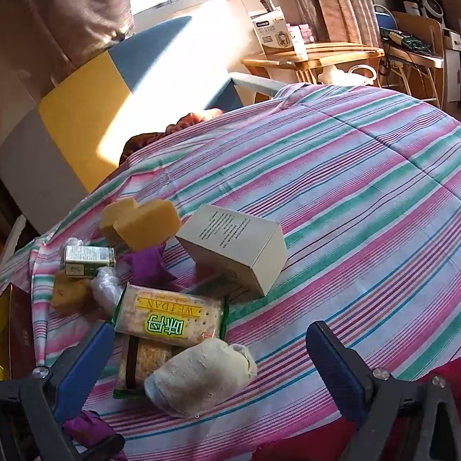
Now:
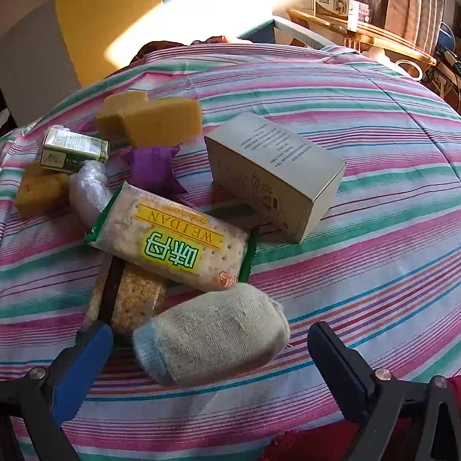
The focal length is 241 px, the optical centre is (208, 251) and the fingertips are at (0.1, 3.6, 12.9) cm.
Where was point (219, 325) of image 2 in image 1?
[190, 366]
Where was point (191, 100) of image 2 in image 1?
[167, 199]
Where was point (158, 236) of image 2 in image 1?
[155, 317]
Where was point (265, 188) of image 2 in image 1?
[224, 264]
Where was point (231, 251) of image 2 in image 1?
[209, 317]
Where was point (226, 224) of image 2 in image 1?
[203, 297]
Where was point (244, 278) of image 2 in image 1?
[223, 333]
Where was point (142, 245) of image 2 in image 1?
[146, 325]
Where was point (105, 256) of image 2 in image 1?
[125, 337]
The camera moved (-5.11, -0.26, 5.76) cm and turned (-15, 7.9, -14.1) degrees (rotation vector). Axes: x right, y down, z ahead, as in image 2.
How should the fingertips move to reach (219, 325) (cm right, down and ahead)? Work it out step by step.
In image 1: (190, 366)
Lens distortion: significant, but it mostly cancels in the depth
Without the rotation = (190, 366) rotated by (15, -7.9, 14.1) degrees = (140, 287)
Shift in x = 140 - 219 = -79 px
Pixels from centre = 140 - 208 = -68 px
Depth = (focal length * move right - pixels from centre * move ahead) / shift = (241 * (-5.11) - (-68) * 5.76) / (-79) = (-1231.51 - (-391.68)) / (-79) = -839.83 / (-79) = 10.6 cm
Right of the camera = (x - centre x) * depth / focal length = (219 - 208) * 10.6 / 241 = 0.5 cm
Down from the camera = (y - centre y) * depth / focal length = (325 - 251) * 10.6 / 241 = 3.3 cm
From the fingertips = (right, down, depth) - fingertips = (0.5, 3.3, 10.6) - (0.1, 3.6, 12.9) = (0.4, -0.3, -2.3) cm
Would closing now pinch that exact spot? yes
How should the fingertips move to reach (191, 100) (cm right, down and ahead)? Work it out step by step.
In image 1: (167, 199)
Lens distortion: significant, but it mostly cancels in the depth
Without the rotation = (167, 199) rotated by (15, -7.9, 14.1) degrees = (150, 110)
Shift in x = 150 - 191 = -41 px
Pixels from centre = 150 - 208 = -58 px
Depth = (focal length * move right - pixels from centre * move ahead) / shift = (241 * (-5.11) - (-58) * 5.76) / (-41) = (-1231.51 - (-334.08)) / (-41) = -897.43 / (-41) = 21.9 cm
Right of the camera: about -1.8 cm
Down from the camera: about -16.1 cm
From the fingertips = (right, down, depth) - fingertips = (-1.8, -16.1, 21.9) - (0.1, 3.6, 12.9) = (-1.9, -19.7, 9.0) cm
Would closing now pinch that exact spot? no
